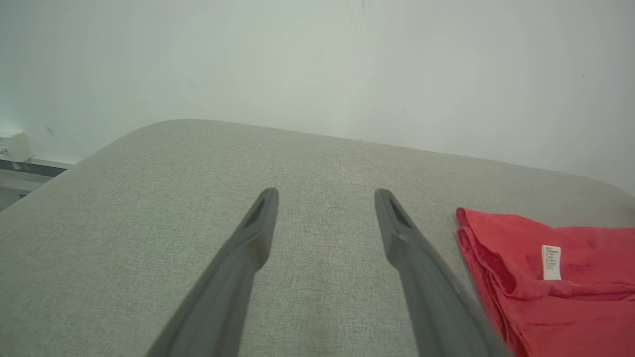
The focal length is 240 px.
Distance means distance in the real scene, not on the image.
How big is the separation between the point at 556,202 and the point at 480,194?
0.133 meters

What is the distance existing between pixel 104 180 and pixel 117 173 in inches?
0.71

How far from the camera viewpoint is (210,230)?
0.230m

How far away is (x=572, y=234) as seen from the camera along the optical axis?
0.786 ft

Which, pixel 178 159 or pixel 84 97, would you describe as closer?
pixel 178 159

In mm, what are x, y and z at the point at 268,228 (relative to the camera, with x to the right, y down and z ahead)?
(-18, 15, 89)

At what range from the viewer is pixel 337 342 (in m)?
0.170

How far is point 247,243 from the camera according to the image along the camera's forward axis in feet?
0.256

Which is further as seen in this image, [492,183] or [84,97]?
[84,97]

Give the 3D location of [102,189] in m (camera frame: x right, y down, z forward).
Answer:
(-0.247, 0.001, 0.264)

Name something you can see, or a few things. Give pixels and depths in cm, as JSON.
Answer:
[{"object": "cushion", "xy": [149, 223], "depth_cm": 23.0}, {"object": "label", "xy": [550, 261], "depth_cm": 21.9}]

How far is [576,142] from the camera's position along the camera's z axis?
0.655 meters

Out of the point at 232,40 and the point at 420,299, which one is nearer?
the point at 420,299

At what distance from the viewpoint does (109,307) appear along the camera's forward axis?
0.168 meters

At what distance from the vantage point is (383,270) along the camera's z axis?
0.709 ft

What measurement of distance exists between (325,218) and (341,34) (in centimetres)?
47.6

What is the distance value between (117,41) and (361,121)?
63.0 cm

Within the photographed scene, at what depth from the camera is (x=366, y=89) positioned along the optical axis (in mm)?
597
